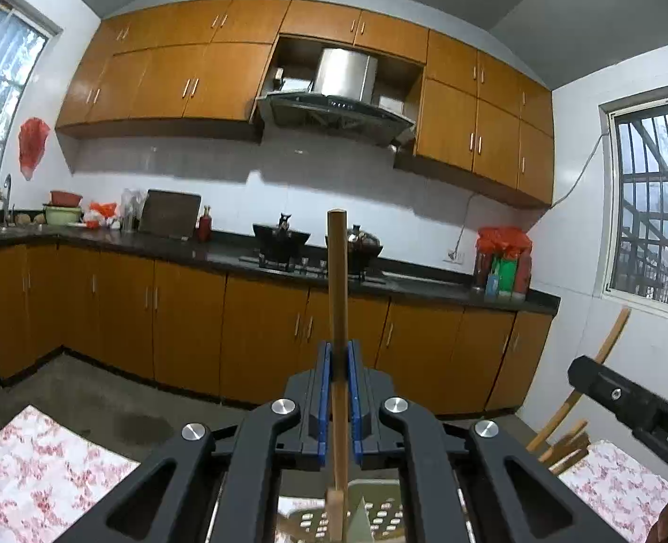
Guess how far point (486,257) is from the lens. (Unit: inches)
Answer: 72.6in.
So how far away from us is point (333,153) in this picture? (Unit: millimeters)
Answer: 1789mm.
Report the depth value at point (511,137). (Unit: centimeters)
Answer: 151.4cm.
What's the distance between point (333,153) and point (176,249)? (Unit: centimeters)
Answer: 112.4cm.
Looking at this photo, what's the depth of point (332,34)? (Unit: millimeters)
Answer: 1321mm.
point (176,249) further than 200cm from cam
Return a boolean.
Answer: False
